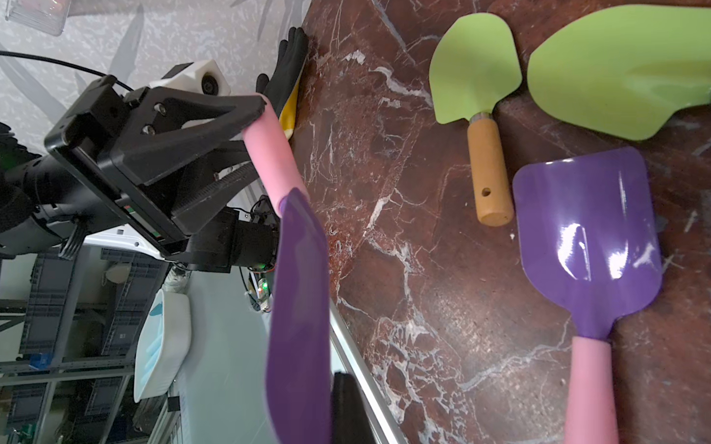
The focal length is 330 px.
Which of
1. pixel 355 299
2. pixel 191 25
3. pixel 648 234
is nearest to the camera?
pixel 648 234

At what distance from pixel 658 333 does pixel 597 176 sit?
0.082 meters

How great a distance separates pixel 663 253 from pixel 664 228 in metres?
0.013

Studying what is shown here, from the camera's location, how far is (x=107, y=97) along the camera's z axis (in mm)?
174

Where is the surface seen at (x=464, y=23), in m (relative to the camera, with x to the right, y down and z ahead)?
(0.100, -0.172, 0.305)

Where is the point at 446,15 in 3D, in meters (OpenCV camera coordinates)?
(0.090, -0.195, 0.330)

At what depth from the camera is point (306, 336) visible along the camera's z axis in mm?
76

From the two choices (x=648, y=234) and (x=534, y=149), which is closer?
(x=648, y=234)

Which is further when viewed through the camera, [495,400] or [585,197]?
[495,400]

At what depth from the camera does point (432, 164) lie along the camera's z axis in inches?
12.46

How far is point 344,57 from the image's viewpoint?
1.496ft

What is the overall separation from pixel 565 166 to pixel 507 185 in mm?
34

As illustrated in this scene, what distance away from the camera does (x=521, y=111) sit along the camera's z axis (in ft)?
0.860

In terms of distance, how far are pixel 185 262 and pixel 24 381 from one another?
2616 millimetres

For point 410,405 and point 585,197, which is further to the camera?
point 410,405

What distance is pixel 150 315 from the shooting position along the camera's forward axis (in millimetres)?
774

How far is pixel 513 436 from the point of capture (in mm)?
237

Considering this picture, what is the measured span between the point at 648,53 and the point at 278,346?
10.36 inches

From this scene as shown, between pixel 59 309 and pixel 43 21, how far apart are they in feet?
7.016

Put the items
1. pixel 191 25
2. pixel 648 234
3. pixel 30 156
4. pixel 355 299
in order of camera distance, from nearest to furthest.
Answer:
pixel 648 234
pixel 30 156
pixel 355 299
pixel 191 25

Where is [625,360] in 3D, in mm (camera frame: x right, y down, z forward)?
(148, 70, 202)

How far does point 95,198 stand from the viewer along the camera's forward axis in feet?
0.603

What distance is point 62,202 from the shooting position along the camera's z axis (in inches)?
7.36
